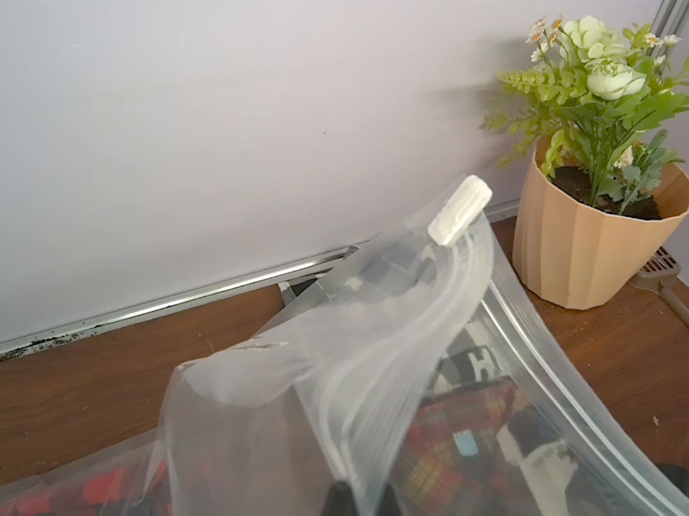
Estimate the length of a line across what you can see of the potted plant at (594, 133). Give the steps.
True size ≈ 33.6 cm
Edge pixels: (563, 305), (613, 30)
Apparent size = √((613 - 563)² + (305 - 30)²) = 280 px
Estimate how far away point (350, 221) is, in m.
0.702
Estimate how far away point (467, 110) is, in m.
0.663
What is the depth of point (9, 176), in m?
0.465
